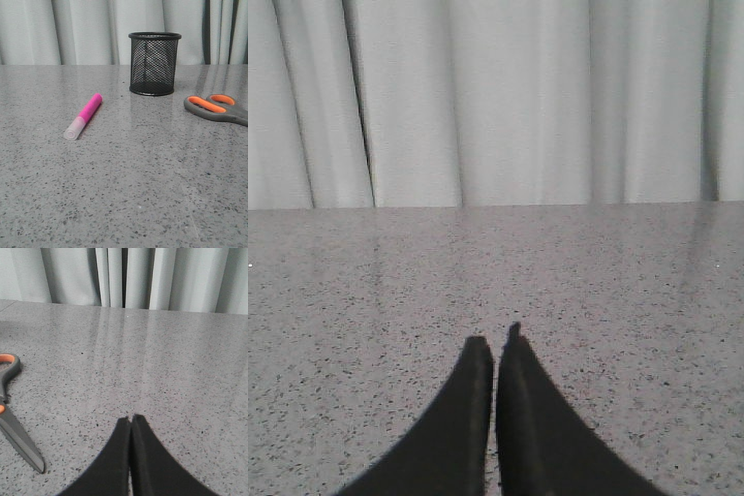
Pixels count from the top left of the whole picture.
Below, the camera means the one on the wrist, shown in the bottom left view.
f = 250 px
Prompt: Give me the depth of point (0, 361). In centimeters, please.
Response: The depth of point (0, 361) is 31.3 cm.

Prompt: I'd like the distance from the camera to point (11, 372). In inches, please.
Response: The camera sees point (11, 372) at a depth of 11.2 in.

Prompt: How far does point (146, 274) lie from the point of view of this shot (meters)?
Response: The estimated depth of point (146, 274) from the camera is 0.583 m.

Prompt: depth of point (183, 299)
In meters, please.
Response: Point (183, 299) is at a depth of 0.616 m.

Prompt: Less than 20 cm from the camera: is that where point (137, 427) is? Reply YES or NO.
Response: YES.

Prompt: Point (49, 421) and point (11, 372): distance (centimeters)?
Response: The estimated distance from point (11, 372) to point (49, 421) is 9.0 cm.

